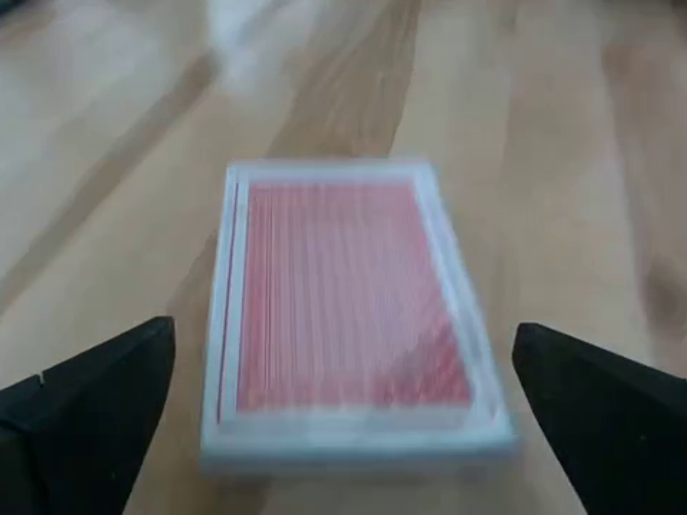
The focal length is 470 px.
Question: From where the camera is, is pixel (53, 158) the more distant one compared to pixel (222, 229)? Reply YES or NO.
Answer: YES

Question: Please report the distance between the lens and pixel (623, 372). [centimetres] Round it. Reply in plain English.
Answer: Pixel (623, 372) sits about 8 cm away.

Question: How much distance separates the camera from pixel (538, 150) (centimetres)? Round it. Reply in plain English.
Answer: The depth is 20 cm.

